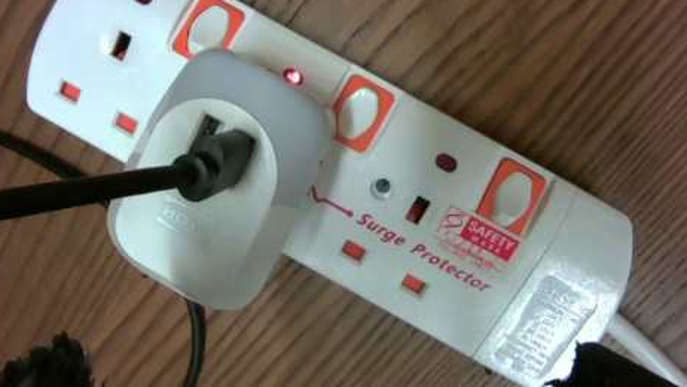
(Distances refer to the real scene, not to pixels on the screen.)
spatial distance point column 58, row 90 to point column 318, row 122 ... 9.7 cm.
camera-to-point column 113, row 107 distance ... 15.9 cm.
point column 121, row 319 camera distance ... 20.6 cm.
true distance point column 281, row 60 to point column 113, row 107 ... 5.9 cm.
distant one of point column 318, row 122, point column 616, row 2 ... Point column 616, row 2.
